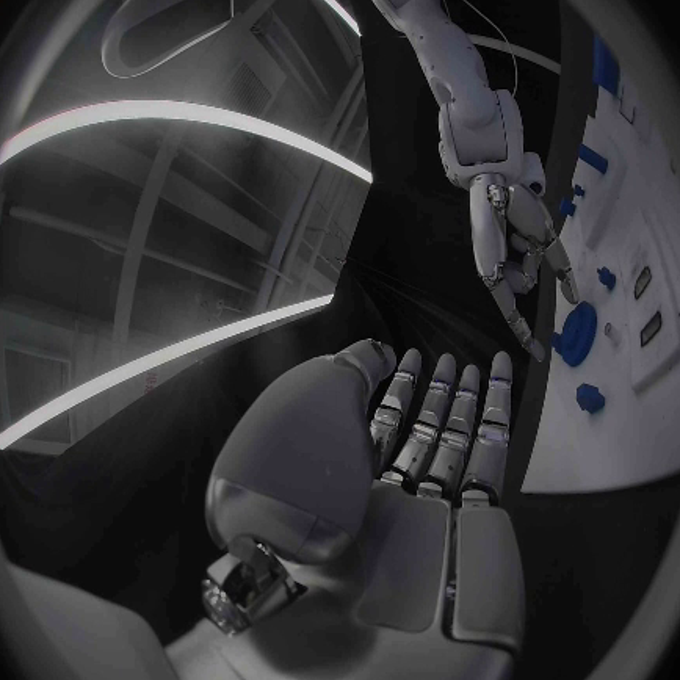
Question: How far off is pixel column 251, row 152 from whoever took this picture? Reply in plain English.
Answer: The z-distance from the camera to pixel column 251, row 152 is 176 cm.

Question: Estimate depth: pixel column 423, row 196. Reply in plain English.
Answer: The distance between the camera and pixel column 423, row 196 comes out to 117 cm.

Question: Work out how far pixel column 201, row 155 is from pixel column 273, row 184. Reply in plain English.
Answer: The distance of pixel column 201, row 155 from pixel column 273, row 184 is about 85 cm.

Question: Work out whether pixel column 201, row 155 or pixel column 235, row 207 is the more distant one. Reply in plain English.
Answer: Of pixel column 201, row 155 and pixel column 235, row 207, the one farther from the camera is pixel column 235, row 207.

